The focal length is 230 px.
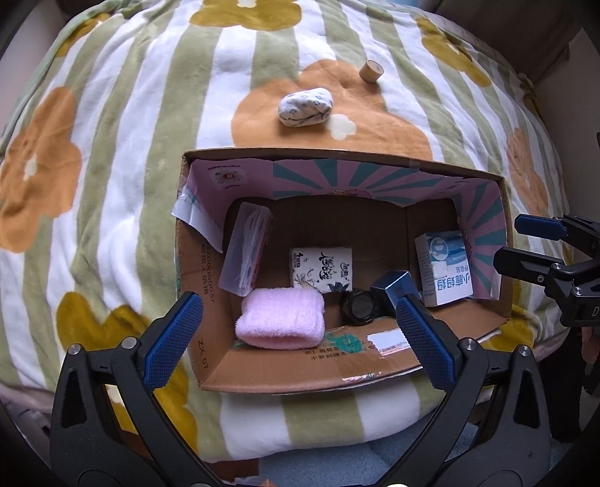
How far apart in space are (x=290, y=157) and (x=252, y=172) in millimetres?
39

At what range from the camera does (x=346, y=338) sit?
207 millimetres

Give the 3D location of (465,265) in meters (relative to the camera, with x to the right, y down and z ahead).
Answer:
(0.210, 0.031, 0.233)

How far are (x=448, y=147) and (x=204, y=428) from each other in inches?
20.81

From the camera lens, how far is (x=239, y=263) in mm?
214

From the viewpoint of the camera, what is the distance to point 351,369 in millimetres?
159

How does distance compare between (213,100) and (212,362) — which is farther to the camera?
(213,100)

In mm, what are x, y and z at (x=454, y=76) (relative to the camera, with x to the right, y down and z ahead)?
(390, -406, 359)

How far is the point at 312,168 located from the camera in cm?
18.2

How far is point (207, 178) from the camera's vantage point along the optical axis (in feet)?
0.590

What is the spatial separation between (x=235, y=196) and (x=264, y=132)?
98mm

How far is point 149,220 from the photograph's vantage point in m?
0.226

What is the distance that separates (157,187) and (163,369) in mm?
228

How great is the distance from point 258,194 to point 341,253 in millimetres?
106

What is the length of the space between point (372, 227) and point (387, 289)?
75mm

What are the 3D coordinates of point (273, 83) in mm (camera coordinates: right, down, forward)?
(-34, -228, 277)

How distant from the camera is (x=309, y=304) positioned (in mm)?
205

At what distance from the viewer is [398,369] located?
5.75 inches

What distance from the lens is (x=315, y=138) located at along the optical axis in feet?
0.866
